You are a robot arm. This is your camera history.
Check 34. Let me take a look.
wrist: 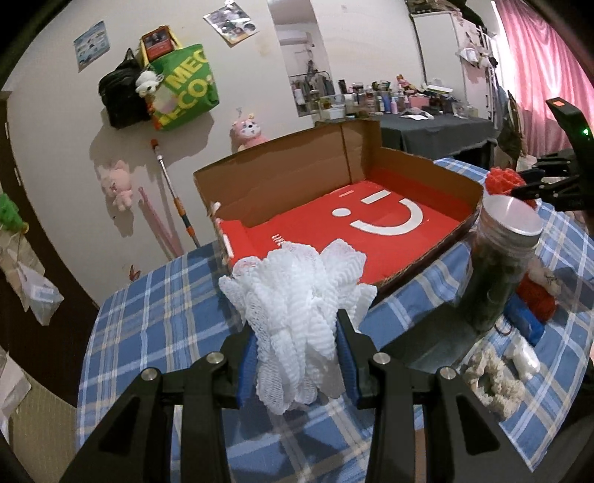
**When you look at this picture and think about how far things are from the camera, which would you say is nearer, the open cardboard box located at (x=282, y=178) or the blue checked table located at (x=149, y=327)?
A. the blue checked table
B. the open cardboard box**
A.

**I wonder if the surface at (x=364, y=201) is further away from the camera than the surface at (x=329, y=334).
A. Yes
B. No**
A.

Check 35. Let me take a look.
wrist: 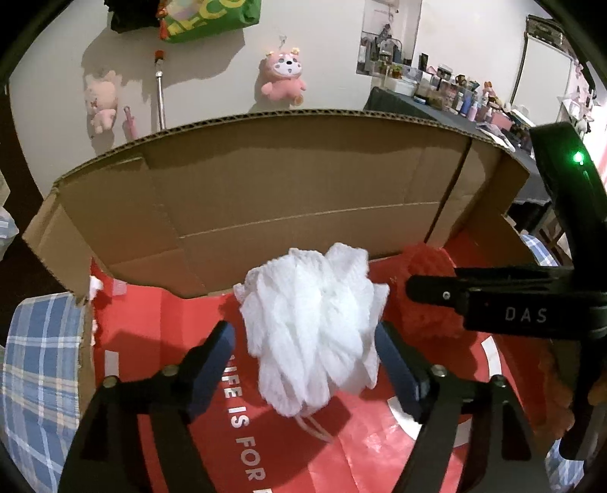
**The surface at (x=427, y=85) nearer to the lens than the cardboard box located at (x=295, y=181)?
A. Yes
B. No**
B.

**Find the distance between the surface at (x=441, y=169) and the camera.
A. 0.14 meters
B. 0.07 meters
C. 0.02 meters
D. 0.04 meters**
A.

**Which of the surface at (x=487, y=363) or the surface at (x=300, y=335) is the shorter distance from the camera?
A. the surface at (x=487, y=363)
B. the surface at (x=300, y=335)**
B.

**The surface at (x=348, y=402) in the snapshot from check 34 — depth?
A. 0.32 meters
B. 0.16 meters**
B.

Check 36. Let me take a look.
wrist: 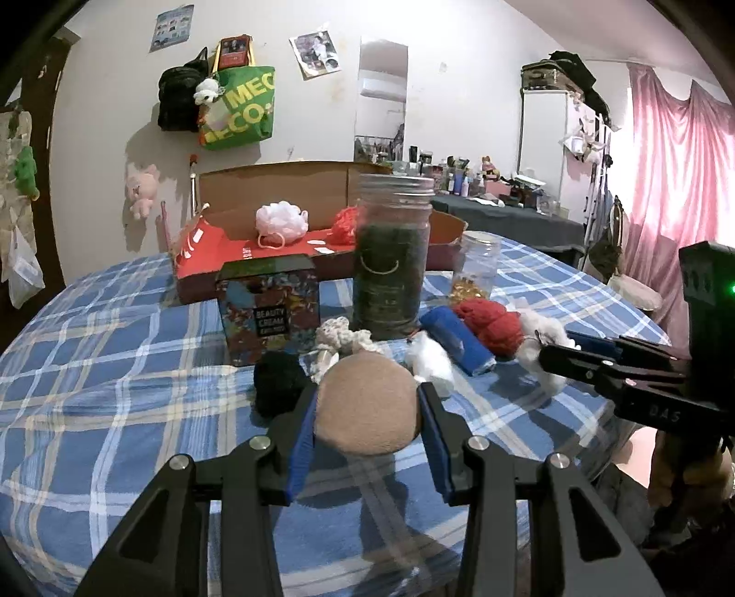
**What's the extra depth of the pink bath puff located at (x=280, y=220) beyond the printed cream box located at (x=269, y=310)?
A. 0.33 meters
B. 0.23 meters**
B.

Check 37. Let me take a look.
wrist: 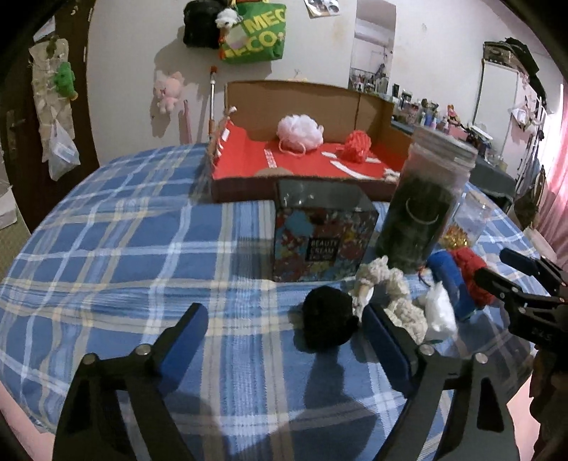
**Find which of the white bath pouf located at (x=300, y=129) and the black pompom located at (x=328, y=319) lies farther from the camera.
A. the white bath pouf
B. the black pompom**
A.

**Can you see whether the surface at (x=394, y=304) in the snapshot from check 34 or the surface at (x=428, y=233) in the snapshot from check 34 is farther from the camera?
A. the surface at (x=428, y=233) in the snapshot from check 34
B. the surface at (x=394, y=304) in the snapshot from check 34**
A.

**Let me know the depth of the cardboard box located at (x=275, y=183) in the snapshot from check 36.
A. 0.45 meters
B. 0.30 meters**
A.

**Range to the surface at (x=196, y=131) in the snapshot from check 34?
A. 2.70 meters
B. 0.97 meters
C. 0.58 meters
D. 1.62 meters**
B.

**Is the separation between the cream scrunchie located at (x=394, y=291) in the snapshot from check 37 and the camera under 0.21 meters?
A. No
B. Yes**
B.

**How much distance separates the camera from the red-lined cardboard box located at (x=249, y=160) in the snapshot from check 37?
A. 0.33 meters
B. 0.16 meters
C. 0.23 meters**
A.

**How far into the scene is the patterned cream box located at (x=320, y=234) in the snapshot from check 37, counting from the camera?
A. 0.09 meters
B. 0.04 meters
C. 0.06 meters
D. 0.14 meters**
D.

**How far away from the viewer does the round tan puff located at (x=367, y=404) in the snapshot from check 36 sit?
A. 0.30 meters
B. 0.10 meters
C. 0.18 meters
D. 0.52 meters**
B.

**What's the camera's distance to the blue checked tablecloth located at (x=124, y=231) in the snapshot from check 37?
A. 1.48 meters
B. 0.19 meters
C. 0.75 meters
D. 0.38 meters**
B.

